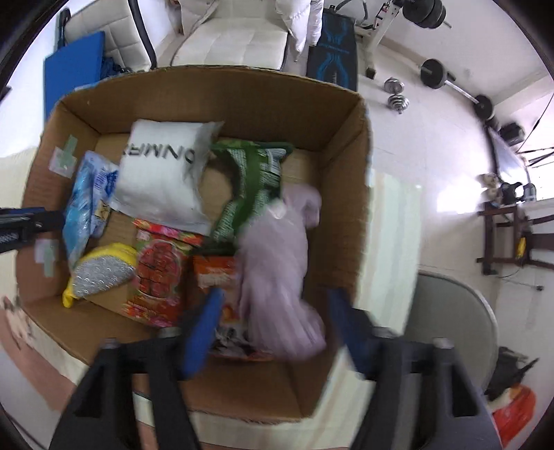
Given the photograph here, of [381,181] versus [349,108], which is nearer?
[349,108]

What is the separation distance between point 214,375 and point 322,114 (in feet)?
0.82

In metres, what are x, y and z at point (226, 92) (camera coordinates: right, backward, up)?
(-0.040, -0.148, 0.120)

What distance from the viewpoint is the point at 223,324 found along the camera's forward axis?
0.18 m

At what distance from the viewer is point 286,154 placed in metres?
0.20

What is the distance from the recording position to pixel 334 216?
0.17 meters

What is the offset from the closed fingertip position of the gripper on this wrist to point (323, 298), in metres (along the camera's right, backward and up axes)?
(0.038, -0.032, -0.014)

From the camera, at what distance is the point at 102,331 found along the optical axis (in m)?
0.15

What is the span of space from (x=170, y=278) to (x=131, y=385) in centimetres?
14.1

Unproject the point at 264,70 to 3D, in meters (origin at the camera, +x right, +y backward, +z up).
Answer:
(-0.007, -0.123, 0.121)

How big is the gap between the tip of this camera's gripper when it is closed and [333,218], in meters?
0.08

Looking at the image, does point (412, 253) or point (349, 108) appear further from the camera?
point (412, 253)

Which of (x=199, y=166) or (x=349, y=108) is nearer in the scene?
(x=349, y=108)

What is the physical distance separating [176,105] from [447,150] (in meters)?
1.67

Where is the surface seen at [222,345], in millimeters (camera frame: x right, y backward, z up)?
(-48, -174, -102)

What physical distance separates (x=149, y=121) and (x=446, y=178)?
1.56m

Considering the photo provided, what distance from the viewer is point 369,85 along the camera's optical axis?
102.7cm

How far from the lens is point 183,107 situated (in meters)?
0.17

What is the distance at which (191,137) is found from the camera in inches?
6.74

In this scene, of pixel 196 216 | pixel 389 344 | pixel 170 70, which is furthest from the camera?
pixel 196 216

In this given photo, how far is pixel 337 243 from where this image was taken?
157mm

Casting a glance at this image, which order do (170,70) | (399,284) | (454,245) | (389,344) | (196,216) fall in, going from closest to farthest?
(389,344), (170,70), (196,216), (399,284), (454,245)

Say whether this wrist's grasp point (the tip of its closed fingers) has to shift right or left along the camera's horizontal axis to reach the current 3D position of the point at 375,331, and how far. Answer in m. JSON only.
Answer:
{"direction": "right", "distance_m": 0.041}

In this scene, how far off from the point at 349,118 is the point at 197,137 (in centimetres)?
13.6

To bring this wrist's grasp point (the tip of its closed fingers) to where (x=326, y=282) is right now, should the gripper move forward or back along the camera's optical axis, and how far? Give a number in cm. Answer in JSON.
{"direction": "forward", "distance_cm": 3.4}

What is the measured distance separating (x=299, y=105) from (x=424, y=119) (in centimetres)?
153.5

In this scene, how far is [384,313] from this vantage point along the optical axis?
0.24 meters
